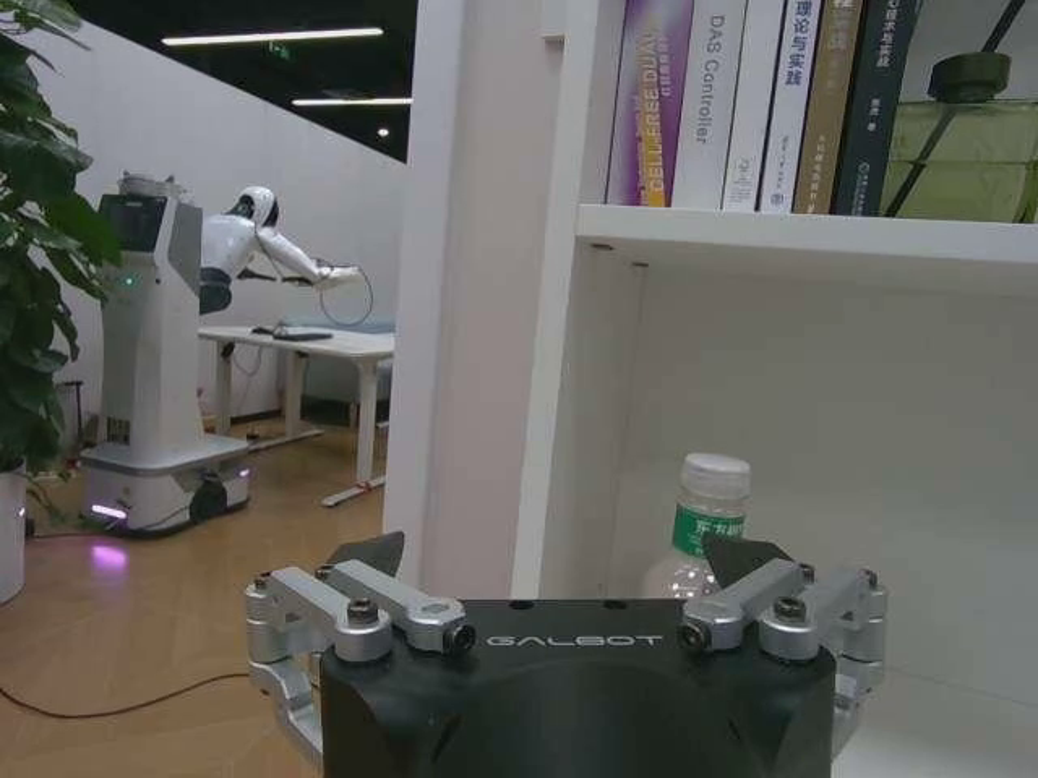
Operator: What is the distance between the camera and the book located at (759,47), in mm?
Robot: 368 mm
